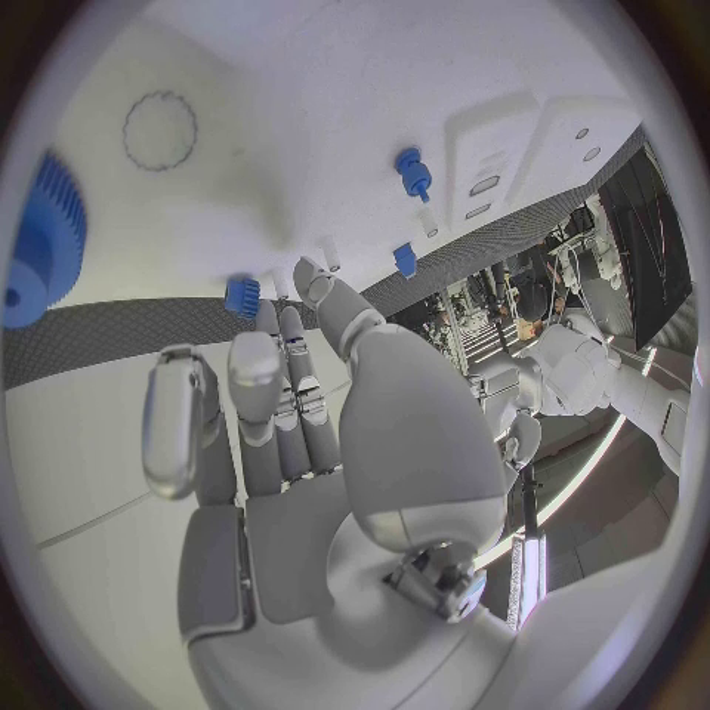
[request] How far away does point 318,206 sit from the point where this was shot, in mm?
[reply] Roughly 97 millimeters.
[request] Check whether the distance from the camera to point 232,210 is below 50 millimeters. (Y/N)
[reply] N
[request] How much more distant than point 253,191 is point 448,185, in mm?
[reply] About 34 millimeters.
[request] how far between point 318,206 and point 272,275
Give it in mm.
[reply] About 65 millimeters, straight-line.
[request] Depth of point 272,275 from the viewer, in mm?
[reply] I'd estimate 144 millimeters.
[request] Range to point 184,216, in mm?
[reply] About 60 millimeters.
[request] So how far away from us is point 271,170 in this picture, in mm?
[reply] I'd estimate 65 millimeters.
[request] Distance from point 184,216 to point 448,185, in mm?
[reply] Somewhere around 151 millimeters.
